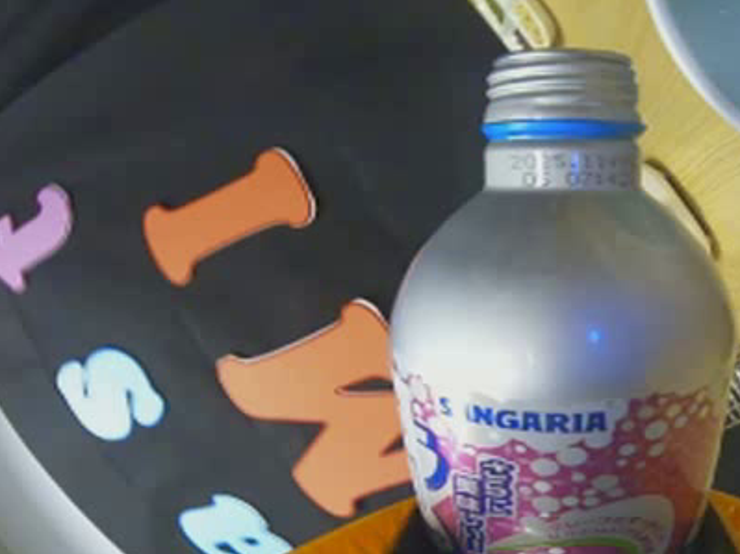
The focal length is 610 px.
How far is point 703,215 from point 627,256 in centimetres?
37.9

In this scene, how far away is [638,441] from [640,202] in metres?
0.047

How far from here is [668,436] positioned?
3.49 inches

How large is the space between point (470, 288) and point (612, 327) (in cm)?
2.3

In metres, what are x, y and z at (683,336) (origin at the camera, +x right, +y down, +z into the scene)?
(0.049, 0.011, 0.085)

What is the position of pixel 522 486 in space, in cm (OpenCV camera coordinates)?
(2.4, 4.1, 9.5)

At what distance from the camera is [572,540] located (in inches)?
3.76

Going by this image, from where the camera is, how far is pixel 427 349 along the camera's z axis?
0.099m

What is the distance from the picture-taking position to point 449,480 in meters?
0.105

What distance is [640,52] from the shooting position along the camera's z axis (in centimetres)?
33.9

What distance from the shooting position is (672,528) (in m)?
0.098

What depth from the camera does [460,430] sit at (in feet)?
0.320

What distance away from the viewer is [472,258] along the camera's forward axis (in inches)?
3.80

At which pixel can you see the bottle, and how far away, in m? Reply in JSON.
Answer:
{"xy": [562, 377], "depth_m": 0.086}

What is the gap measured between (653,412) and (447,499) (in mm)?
44
